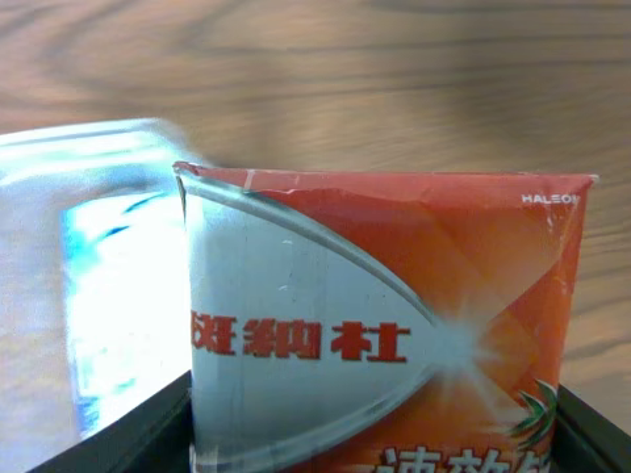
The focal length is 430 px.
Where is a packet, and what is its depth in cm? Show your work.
Pixel: (384, 281)
Opposite edges: (190, 317), (566, 328)
Size in the image = sqrt((566 - 190)**2 + (328 - 317)**2) = 376 px
Real size ~ 5.8 cm
Depth = focal length * real size / size in the image = 430 * 5.8 / 376 = 6.6 cm
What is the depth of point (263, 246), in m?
0.064
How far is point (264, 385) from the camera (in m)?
0.065
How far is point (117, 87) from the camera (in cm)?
30.1
